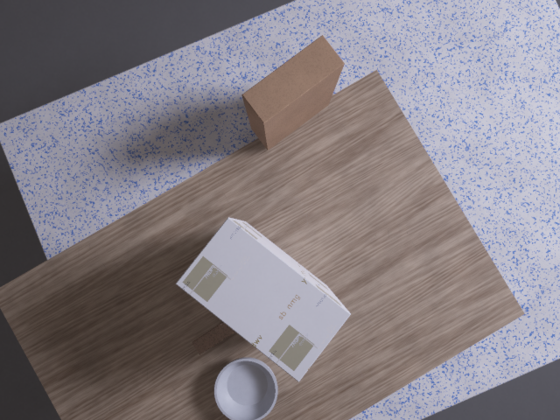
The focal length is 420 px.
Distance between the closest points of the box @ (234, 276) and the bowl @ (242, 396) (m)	0.055 m
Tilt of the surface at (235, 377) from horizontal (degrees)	0 deg
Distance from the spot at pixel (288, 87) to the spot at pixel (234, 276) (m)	0.212 m
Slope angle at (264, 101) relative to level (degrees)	0 deg
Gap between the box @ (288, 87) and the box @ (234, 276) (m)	0.109 m
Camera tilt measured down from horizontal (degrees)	87 deg
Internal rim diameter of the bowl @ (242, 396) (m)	0.080 m
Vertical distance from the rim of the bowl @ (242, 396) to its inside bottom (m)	0.022 m
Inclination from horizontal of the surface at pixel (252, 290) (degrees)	0 deg
